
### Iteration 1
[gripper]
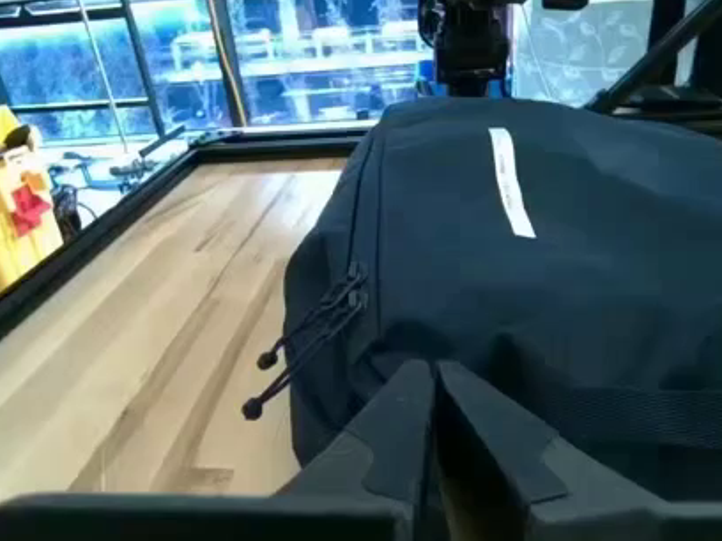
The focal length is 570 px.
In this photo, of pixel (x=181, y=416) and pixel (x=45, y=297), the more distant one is pixel (x=45, y=297).
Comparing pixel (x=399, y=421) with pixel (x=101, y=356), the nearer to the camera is pixel (x=399, y=421).

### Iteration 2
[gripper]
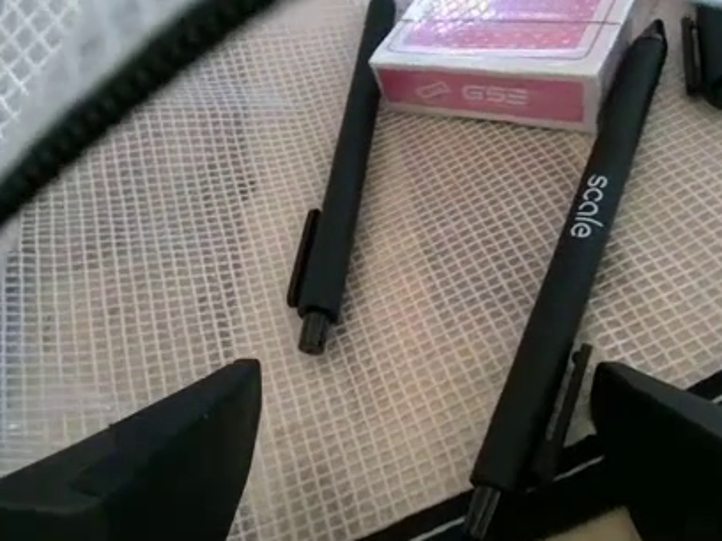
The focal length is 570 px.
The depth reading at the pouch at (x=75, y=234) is 18 cm.
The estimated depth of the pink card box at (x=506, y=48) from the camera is 14 cm.
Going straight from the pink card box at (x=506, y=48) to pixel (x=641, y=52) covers 3 cm.
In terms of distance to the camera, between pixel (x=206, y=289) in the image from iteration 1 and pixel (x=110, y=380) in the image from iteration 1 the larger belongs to pixel (x=206, y=289) in the image from iteration 1.
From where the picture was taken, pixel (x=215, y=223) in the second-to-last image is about 61 cm away.

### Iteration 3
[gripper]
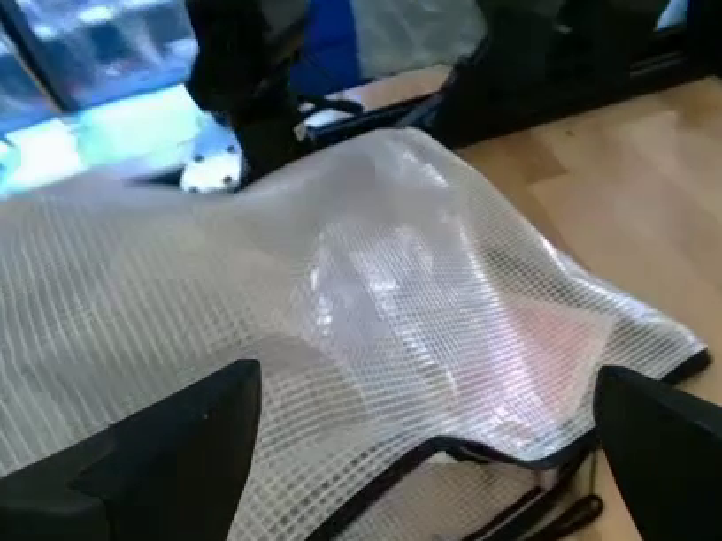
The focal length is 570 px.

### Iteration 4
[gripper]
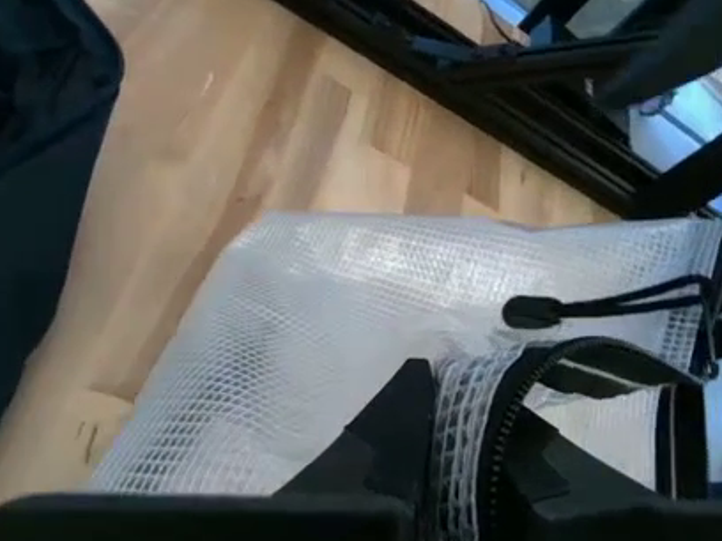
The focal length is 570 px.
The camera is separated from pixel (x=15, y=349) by 21 cm.
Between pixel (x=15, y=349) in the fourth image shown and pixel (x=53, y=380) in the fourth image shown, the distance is 3 cm.
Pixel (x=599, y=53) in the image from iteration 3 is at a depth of 49 cm.
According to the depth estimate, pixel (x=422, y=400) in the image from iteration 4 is 8 cm from the camera.
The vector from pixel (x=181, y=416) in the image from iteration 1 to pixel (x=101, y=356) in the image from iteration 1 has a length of 10 cm.
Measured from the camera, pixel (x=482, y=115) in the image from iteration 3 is 47 cm away.
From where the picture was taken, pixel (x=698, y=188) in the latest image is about 51 cm away.
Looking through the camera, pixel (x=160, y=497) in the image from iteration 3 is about 7 cm away.
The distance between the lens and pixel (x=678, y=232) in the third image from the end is 11 cm.
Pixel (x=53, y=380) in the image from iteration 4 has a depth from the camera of 24 cm.
